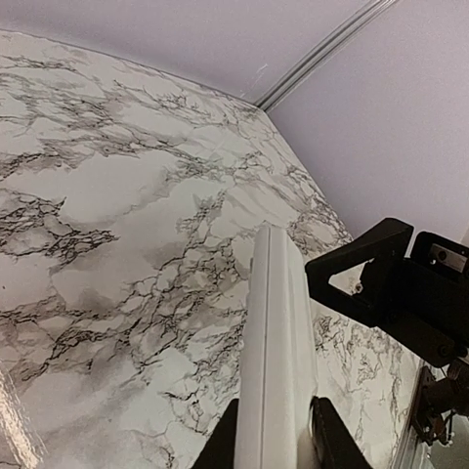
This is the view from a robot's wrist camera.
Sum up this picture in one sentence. A long white object stands out in front of a marble-patterned surface, with black gripper parts around it and pale walls behind.
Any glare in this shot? Yes, a bright patch at lower left
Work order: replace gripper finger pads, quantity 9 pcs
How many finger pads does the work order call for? 9 pcs
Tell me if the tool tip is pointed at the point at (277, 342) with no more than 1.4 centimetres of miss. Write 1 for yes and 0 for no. 0
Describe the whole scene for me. A white surface with grey and black marble veining fills much of the view, bordered by plain pale lavender walls with a grooved strip between them. A long, smooth white object rises from the bottom edge near the centre. Black mechanical parts show at the right and at the bottom.
